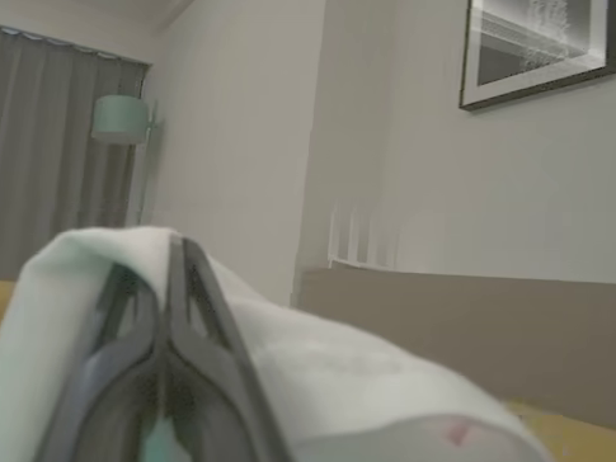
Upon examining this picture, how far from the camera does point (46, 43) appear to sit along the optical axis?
3311 mm

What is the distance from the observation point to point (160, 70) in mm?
3446

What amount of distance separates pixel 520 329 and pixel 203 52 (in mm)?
2079

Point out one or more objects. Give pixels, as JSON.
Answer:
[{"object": "garment", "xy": [360, 411]}]

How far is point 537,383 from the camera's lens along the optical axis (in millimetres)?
1169

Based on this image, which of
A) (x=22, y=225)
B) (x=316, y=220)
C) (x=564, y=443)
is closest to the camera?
(x=564, y=443)

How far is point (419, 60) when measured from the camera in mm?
1976

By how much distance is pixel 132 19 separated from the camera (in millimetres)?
3528

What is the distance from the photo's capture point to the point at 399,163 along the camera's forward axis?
1975 mm

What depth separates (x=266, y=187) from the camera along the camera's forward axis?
6.877ft

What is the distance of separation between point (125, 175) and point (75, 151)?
327 mm

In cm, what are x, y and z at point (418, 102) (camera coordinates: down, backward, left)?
(-38.5, -195.4, -31.6)

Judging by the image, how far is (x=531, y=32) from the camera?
1.635 meters

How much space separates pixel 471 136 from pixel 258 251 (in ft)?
2.405

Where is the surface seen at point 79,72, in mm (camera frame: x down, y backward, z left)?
(-930, -3417, 1314)

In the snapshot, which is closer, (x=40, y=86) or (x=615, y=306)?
(x=615, y=306)

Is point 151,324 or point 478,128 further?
point 478,128

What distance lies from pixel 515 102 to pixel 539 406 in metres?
0.798
